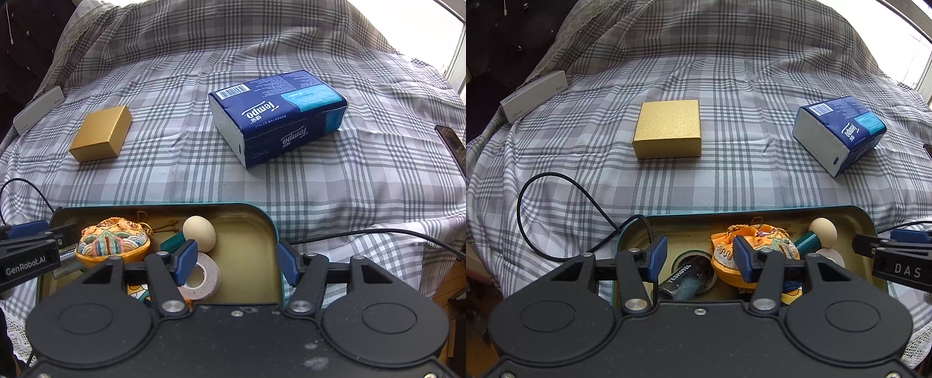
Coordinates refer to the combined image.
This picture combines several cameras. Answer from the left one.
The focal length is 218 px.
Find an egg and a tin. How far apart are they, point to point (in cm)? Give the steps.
Egg: at (201, 232), depth ≈ 20.7 cm
Tin: at (264, 220), depth ≈ 22.3 cm
Gap in the image plane ≈ 6.3 cm
Depth gap = 22.3 - 20.7 = 1.6 cm
Total distance = sqrt(gap in the image plane^2 + depth gap^2) = sqrt(6.3^2 + 1.6^2) = 6.5 cm
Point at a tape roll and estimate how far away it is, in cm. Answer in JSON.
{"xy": [205, 276], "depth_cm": 19.6}
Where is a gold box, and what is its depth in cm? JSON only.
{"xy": [100, 137], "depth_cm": 26.7}
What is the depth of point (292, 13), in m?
0.408
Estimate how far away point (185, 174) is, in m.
0.266
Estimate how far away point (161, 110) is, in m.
0.344
